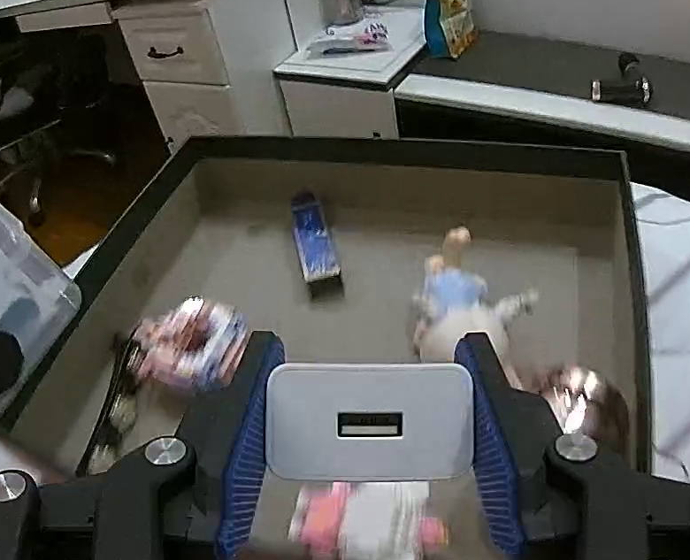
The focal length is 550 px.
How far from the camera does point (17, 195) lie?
6.027 feet

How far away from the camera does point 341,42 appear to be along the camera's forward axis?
1.146 metres

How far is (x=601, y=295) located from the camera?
27.0cm

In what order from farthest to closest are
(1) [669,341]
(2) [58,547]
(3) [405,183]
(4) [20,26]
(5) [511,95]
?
(4) [20,26] > (5) [511,95] > (3) [405,183] > (1) [669,341] > (2) [58,547]

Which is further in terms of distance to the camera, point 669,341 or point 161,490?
point 669,341

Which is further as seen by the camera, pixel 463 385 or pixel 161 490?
pixel 463 385

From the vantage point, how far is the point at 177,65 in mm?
1108

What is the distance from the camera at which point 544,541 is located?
0.066 m

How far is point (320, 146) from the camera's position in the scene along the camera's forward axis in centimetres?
32.7

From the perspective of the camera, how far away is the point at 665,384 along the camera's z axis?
0.750 ft

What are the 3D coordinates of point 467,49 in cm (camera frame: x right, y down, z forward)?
(28.6, -53.4, 116.9)

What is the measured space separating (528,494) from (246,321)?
9.74 inches

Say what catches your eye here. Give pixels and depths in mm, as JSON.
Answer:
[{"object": "tray", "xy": [637, 279], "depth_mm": 217}, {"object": "hard charger", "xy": [371, 424], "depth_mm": 96}]

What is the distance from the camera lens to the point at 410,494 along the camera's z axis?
7.65 inches

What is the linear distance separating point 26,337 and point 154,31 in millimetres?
1132

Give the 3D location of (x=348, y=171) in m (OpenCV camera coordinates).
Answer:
(0.002, -0.067, 0.331)

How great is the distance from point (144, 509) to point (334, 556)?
139 millimetres

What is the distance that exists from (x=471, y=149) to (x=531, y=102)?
782mm
